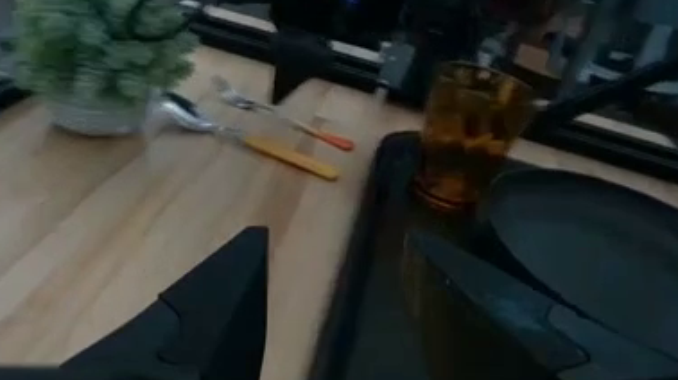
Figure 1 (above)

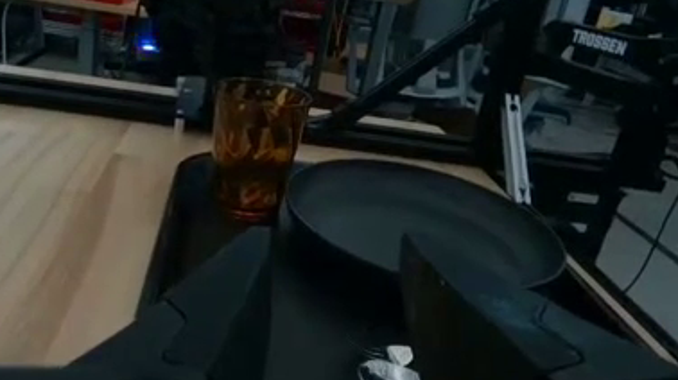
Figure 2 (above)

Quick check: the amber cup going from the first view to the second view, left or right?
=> left
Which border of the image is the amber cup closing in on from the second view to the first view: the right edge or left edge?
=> right edge
